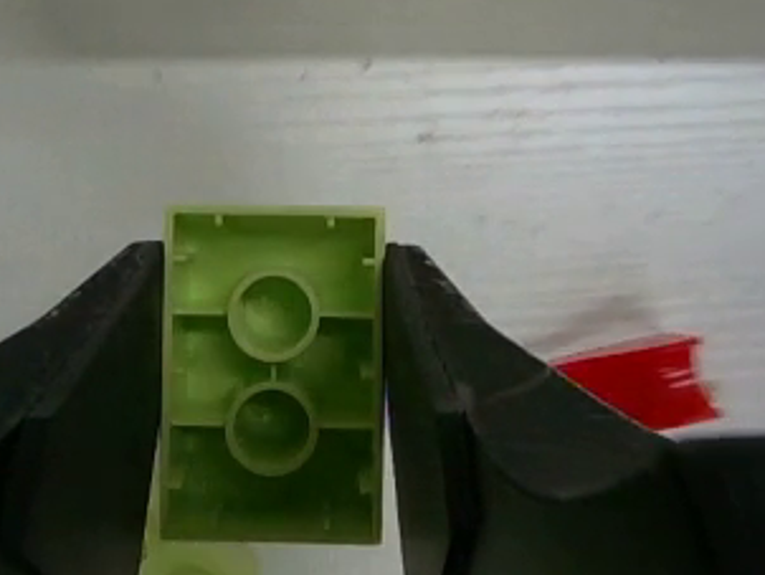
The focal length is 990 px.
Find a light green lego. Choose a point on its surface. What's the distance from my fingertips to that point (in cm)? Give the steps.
Where the fingertips would meet: pixel (291, 266), depth ≈ 14.9 cm
Light green lego: pixel (269, 371), depth ≈ 13.7 cm
Ahead = object depth − fingertip depth = 13.7 − 14.9 = -1.2 cm
Right of the fingertips ≈ -0.3 cm
Down from the fingertips ≈ 1.3 cm
Total distance = √(ahead² + right² + down²) = √((-1.2)² + (-0.3)² + 1.3²) = 1.8 cm
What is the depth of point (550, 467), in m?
0.069
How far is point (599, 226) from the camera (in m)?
0.209
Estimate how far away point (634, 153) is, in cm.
21.2
